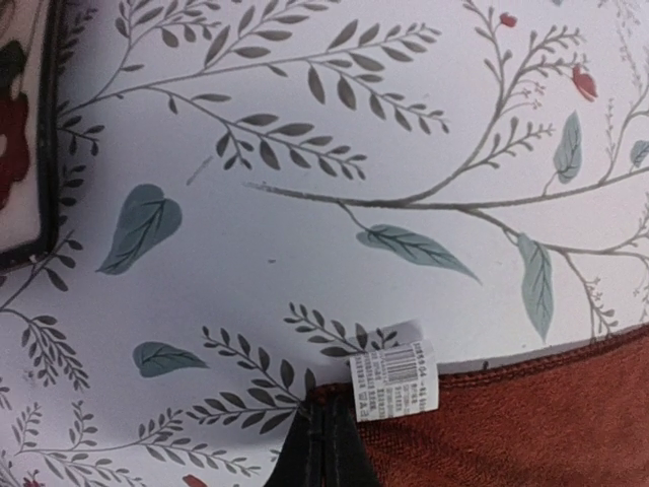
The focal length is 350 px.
In the actual world, the point at [181, 224] is how far from the point at [278, 302]?
roughly 35 mm
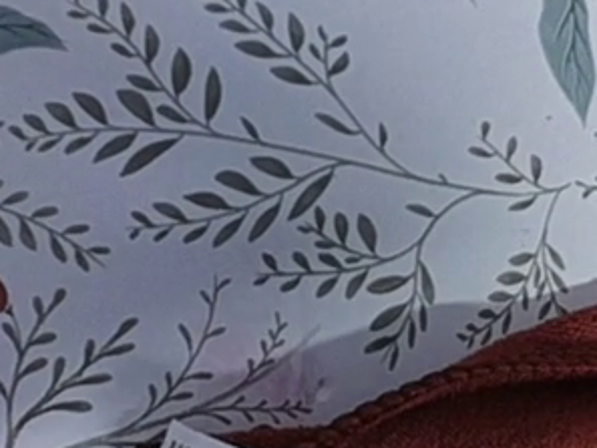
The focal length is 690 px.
In the actual world, the point at [274, 39] is how far from the point at [324, 113]?
roughly 18 mm
